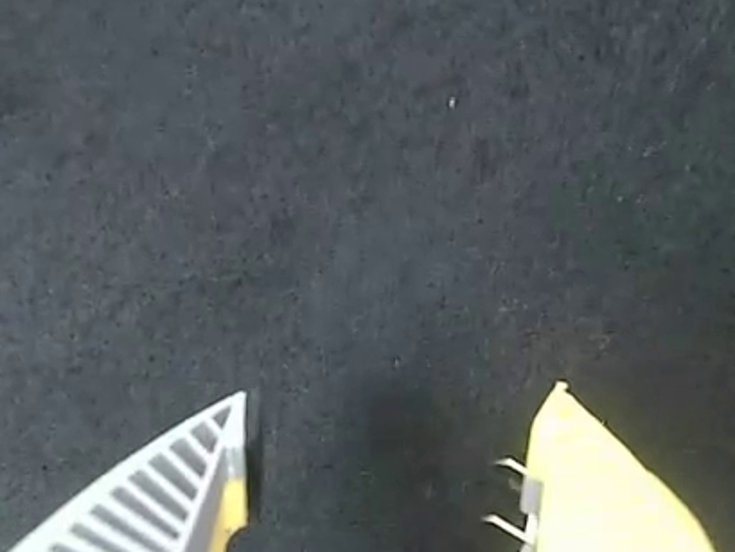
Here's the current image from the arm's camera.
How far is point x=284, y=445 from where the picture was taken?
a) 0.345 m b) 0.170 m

b

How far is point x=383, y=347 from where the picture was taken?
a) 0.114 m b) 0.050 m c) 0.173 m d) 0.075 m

c

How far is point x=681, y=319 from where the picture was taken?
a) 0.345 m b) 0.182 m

b

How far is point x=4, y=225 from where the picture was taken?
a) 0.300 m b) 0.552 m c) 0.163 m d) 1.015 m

c

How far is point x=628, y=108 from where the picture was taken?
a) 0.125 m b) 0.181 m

b

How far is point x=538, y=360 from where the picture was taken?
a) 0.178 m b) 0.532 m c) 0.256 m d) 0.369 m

a

